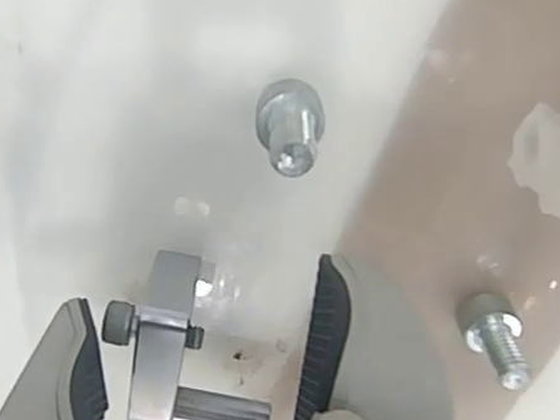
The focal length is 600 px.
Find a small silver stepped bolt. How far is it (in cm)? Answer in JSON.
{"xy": [491, 325], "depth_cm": 13.7}
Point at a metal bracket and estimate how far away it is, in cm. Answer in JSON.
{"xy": [162, 334], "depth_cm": 12.8}
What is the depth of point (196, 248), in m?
0.136
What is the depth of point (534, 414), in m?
0.165
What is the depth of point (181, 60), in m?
0.111
